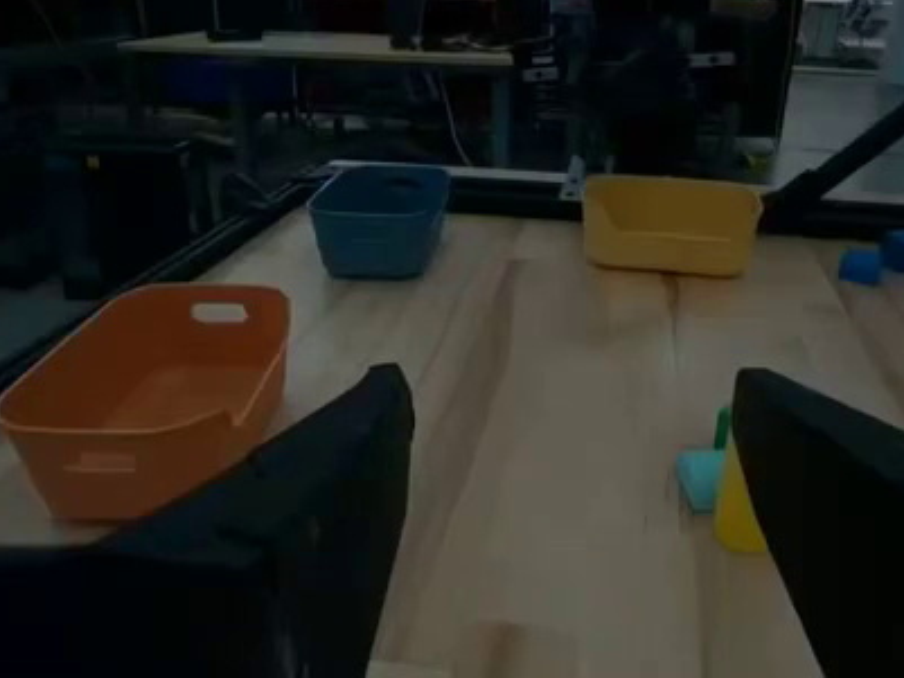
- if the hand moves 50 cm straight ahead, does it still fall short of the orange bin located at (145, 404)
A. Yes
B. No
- B
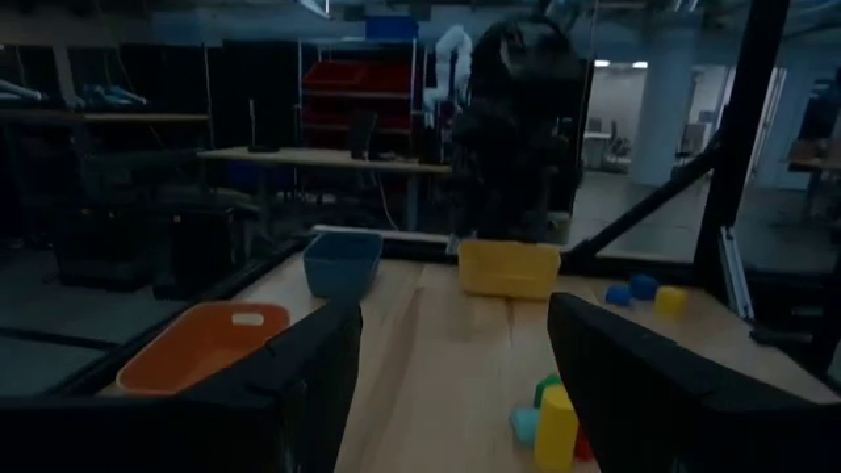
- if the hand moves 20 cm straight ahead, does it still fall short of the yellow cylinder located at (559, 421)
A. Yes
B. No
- B
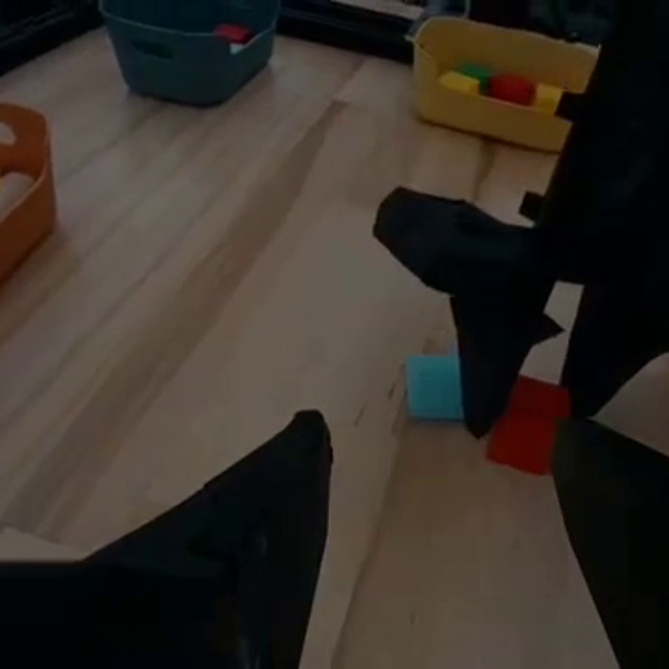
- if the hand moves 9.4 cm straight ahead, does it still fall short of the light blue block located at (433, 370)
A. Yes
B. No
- A
